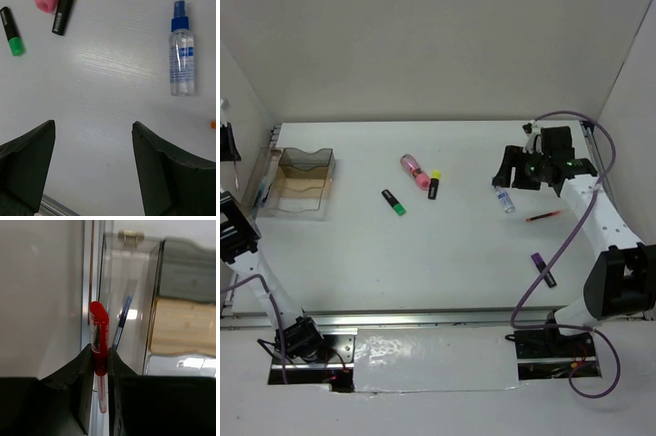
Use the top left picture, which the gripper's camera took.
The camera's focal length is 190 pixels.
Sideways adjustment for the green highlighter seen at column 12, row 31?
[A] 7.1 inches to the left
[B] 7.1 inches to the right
A
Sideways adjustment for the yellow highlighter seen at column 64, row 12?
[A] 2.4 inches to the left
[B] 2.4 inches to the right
A
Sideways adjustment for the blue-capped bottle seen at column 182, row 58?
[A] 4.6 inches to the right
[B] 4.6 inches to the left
A
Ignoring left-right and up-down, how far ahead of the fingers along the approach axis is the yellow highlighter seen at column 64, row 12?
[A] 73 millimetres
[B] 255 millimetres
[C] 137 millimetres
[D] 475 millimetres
B
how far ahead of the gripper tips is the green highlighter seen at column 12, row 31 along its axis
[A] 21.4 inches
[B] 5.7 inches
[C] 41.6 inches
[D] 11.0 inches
D
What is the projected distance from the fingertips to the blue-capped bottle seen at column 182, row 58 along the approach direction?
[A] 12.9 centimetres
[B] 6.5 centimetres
A
